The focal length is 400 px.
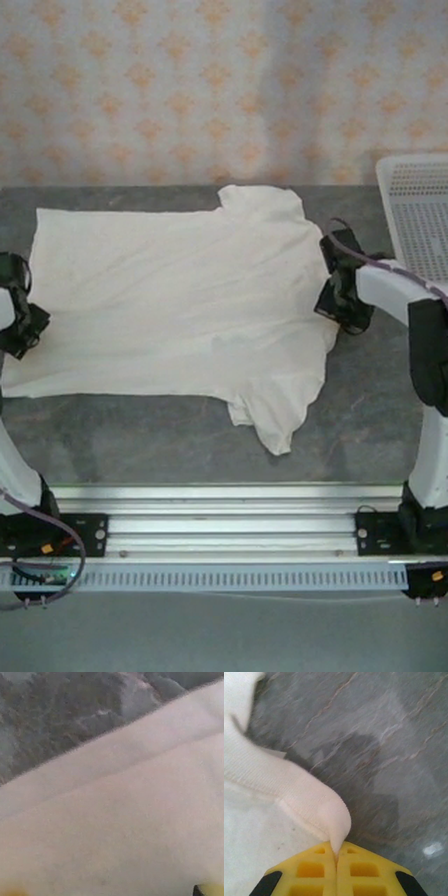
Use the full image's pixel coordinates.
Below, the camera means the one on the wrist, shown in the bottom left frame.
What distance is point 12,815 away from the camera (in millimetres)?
92

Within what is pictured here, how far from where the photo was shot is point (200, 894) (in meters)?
0.088

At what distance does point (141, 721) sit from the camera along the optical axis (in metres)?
0.092

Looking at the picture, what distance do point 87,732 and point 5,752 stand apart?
1.9cm

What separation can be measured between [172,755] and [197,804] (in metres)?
0.014

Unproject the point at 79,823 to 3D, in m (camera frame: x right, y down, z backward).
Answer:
(-0.008, 0.009, -0.094)

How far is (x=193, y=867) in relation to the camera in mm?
100

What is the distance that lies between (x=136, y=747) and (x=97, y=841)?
0.080 feet

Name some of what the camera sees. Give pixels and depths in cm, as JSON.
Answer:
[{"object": "hem", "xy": [93, 759], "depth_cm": 9.2}]

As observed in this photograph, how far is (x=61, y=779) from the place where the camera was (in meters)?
0.092

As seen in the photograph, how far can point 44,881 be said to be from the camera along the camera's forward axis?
0.096 m

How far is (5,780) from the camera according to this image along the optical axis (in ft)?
0.297

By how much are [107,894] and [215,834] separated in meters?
0.030

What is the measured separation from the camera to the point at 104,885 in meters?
0.098

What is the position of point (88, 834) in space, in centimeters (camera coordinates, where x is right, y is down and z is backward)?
(-0.6, 1.2, -9.5)
